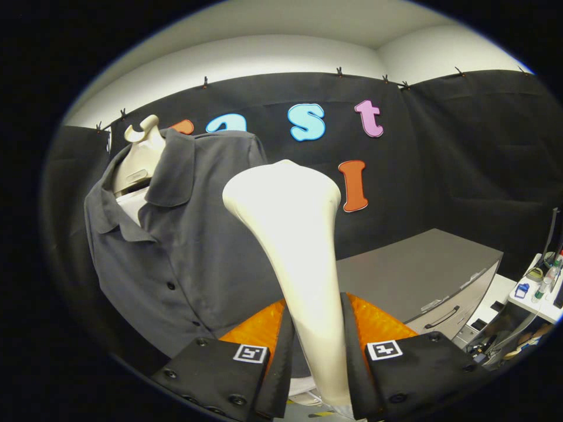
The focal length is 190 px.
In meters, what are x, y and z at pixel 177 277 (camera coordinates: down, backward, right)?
(0.121, -0.268, -0.178)

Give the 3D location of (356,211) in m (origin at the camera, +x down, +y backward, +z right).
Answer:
(0.000, -1.105, 0.452)

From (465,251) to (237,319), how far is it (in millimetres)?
627

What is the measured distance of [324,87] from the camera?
3.187 feet

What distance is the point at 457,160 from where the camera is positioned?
2.727ft

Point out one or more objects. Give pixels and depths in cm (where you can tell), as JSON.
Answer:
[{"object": "white side table", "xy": [548, 290]}, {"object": "cream-white garment steamer", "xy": [295, 234], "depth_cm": 11.8}, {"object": "dark grey button-up shirt", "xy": [183, 245], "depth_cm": 27.5}, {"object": "grey cabinet", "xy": [424, 275], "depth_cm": 34.3}, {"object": "pale mannequin torso", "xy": [139, 155]}]

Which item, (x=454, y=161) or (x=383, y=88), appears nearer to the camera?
(x=454, y=161)

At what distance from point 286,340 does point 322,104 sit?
1244 mm

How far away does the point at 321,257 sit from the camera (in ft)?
0.38

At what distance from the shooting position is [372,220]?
3.730 feet

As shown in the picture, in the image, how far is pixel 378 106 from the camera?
1051 mm

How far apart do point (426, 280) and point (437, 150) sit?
1225 mm

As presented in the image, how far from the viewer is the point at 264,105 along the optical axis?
0.93 metres

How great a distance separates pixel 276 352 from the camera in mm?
66

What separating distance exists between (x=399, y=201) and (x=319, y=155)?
2.243ft

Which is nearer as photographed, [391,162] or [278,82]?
[278,82]

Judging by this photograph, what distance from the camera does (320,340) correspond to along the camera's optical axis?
0.317ft

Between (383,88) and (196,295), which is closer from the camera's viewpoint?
(196,295)
